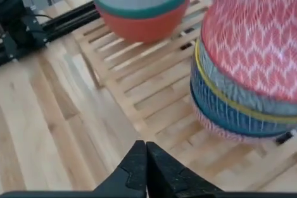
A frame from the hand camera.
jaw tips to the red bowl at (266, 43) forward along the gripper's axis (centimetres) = 6
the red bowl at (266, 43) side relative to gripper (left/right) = right
